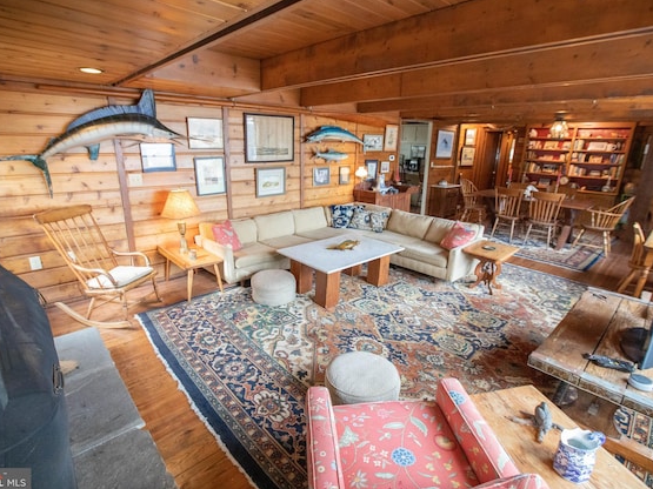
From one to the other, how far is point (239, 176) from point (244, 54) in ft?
5.28

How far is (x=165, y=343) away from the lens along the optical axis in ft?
9.19

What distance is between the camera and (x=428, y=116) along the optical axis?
6.46 meters

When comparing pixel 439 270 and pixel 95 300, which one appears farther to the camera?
pixel 439 270

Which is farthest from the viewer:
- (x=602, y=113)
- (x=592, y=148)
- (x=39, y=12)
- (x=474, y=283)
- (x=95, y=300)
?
(x=592, y=148)

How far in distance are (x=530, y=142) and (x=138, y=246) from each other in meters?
8.62

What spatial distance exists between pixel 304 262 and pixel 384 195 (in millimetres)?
2921

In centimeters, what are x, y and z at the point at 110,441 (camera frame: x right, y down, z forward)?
(-97, 88, 152)

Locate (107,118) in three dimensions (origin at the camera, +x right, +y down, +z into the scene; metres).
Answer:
(-2.06, -1.19, 3.19)

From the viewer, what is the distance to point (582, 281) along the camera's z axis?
4.28 meters

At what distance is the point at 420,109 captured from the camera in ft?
16.7

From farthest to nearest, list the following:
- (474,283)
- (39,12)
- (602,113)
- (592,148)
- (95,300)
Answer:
1. (592,148)
2. (602,113)
3. (474,283)
4. (95,300)
5. (39,12)

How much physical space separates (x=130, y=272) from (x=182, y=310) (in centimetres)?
63

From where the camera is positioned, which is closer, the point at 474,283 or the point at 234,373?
the point at 234,373

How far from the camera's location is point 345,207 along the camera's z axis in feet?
17.1

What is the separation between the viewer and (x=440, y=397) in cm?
157

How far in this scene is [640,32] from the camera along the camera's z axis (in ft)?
4.89

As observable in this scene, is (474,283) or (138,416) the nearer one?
(138,416)

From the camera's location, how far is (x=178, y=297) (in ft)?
11.9

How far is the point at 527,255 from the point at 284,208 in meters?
3.84

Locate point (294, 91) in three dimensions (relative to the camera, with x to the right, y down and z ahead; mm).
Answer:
(-426, -2063, 4542)

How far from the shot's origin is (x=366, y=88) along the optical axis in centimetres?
361

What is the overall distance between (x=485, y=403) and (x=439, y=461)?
376 mm
